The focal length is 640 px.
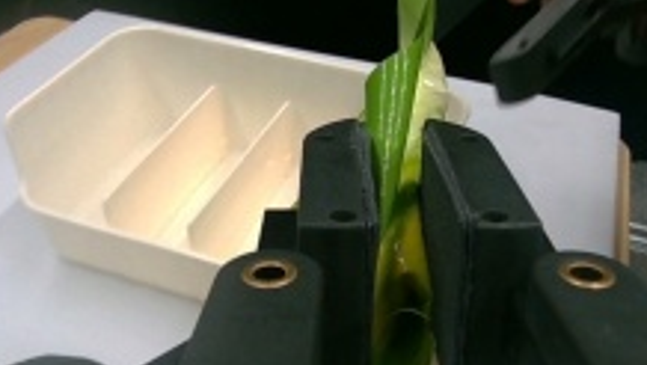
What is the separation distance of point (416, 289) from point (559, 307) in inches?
1.49

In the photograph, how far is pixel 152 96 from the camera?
0.448 metres

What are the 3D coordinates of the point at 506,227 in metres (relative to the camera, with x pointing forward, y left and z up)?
(0.081, -0.023, -0.006)

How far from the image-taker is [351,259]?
0.275ft

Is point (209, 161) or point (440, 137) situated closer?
point (440, 137)

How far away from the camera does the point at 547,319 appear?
7.0 cm

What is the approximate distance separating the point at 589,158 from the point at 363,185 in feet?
1.394

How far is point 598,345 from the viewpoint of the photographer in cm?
6.2

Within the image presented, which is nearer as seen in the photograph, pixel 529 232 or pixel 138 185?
pixel 529 232

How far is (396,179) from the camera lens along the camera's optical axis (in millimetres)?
108

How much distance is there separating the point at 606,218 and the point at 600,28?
0.242m

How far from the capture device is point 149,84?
1.457 feet

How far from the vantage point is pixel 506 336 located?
85 millimetres

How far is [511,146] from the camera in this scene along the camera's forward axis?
1.584 feet

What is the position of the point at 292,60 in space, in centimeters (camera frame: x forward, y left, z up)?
(40.0, 1.9, 7.5)

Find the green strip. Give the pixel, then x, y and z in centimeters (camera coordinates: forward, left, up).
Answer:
(399, 146), at (11.3, -1.3, 0.6)

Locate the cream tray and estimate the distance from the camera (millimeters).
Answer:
(167, 152), 389 millimeters

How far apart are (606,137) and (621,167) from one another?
33 mm

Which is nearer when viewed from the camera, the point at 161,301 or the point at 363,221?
the point at 363,221
